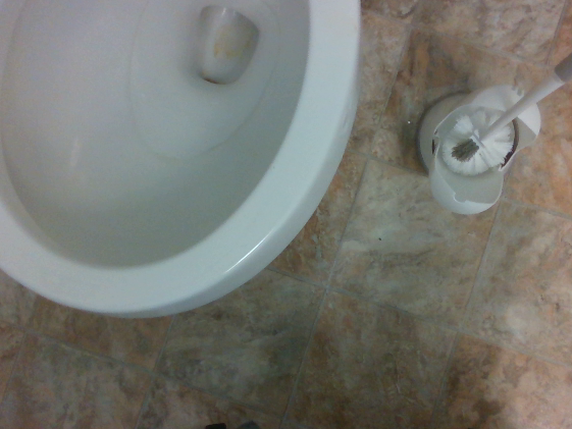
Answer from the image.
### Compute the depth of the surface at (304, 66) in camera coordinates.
Maybe 20.6 inches.

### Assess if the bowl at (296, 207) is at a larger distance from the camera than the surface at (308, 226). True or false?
false

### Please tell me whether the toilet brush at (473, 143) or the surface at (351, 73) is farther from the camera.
The more distant is the toilet brush at (473, 143).

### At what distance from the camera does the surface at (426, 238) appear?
I'd say 34.1 inches.

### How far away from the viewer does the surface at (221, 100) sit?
Somewhere near 29.4 inches.

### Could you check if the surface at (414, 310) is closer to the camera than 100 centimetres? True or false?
true

